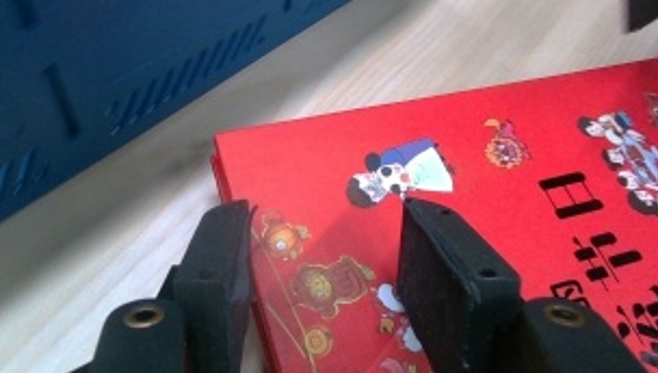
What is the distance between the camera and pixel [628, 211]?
Roughly 12.2 centimetres.

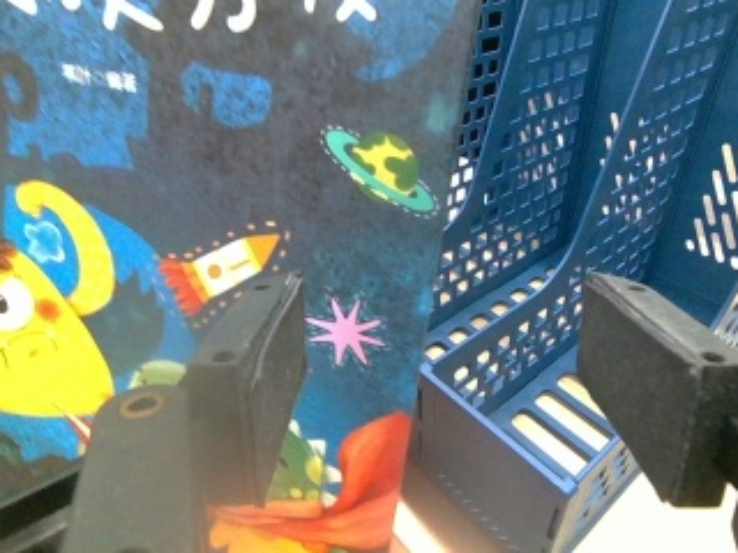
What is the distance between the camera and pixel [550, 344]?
Roughly 33.3 centimetres.

